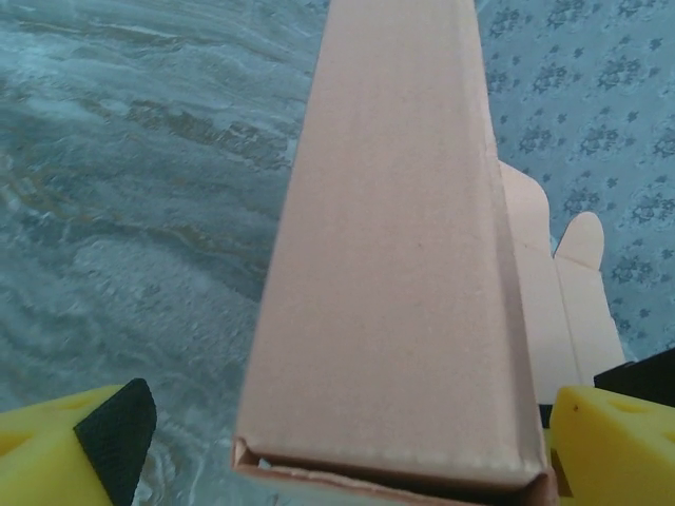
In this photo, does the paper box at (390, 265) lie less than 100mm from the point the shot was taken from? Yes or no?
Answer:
Yes.
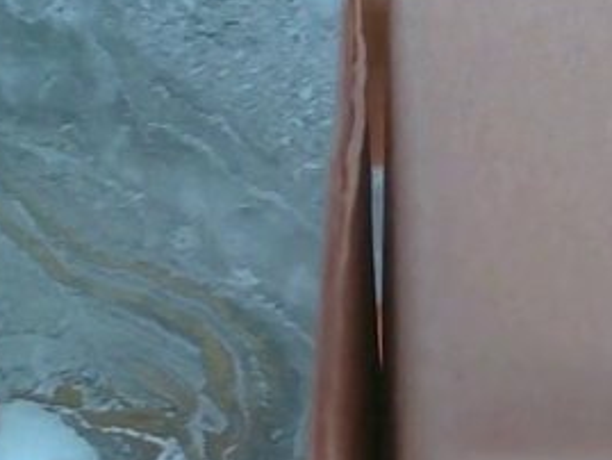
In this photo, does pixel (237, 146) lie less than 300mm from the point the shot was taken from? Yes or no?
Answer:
Yes.
